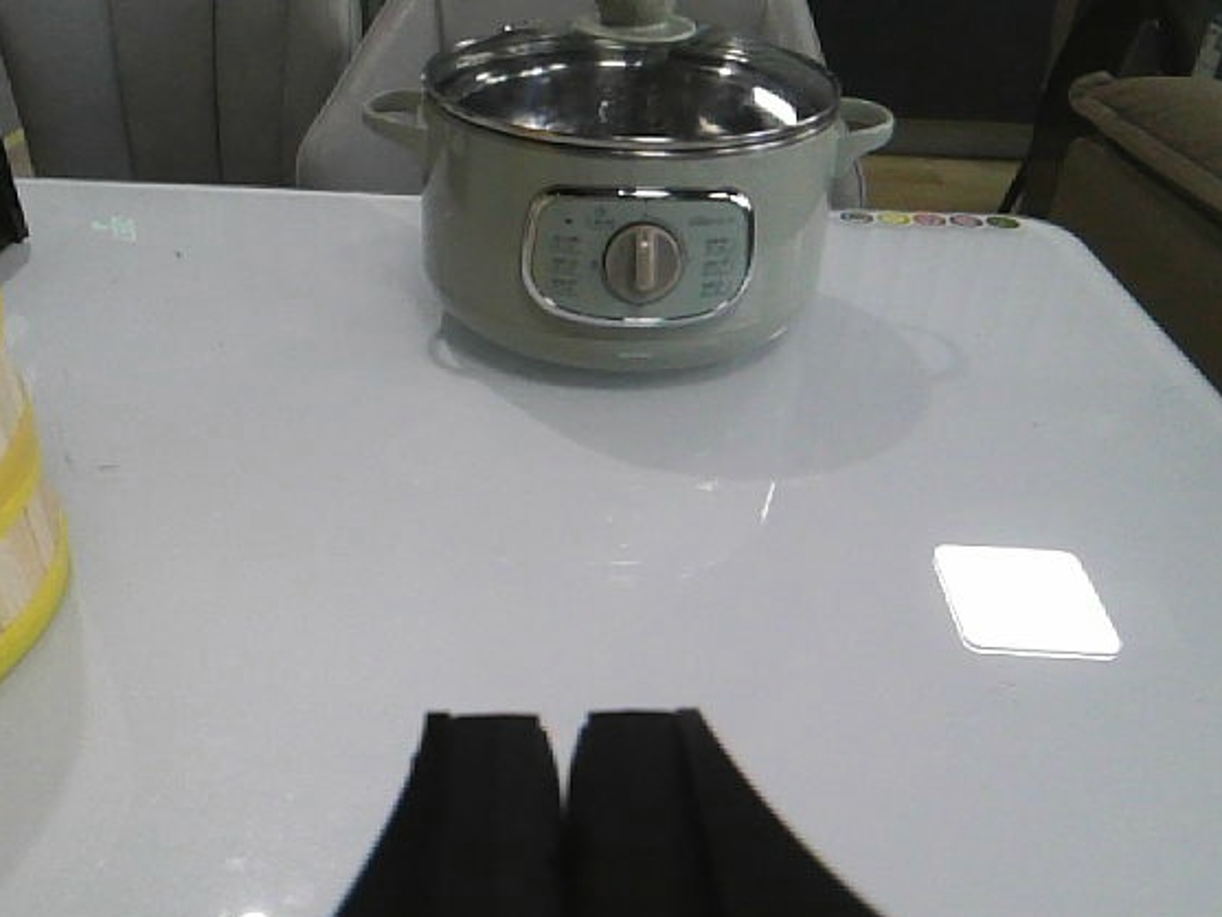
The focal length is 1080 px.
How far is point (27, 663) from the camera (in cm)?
43.3
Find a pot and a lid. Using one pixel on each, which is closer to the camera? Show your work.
Pot: at (630, 170), depth ≈ 53.8 cm
Lid: at (722, 86), depth ≈ 61.1 cm
Comparison: 53.8 < 61.1
Answer: pot
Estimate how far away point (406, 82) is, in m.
0.94
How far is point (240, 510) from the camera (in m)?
0.52
